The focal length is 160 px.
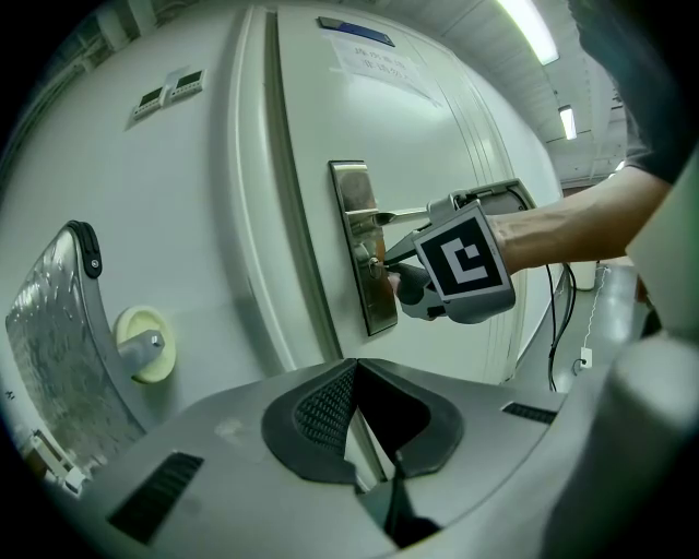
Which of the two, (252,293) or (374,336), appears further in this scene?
(374,336)

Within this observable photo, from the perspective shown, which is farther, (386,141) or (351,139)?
(386,141)

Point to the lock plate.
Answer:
[358,234]

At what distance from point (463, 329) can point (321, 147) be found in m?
0.573

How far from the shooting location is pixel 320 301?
0.266 meters

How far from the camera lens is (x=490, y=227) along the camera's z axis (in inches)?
2.80

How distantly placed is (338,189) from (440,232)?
0.210 m

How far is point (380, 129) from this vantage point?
277 millimetres

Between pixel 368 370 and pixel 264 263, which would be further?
pixel 264 263

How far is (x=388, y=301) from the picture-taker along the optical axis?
30.4 centimetres

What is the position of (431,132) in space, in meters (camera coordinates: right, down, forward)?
(0.215, -0.398, 0.335)

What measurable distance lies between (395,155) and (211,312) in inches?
18.25

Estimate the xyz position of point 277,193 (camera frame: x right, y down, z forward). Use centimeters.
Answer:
(-12.0, -13.6, 23.4)

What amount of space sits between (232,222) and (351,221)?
19.2 cm

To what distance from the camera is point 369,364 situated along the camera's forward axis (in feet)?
0.306

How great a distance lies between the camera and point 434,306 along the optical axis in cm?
13.7

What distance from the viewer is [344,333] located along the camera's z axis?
0.279 meters

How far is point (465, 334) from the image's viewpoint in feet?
1.444
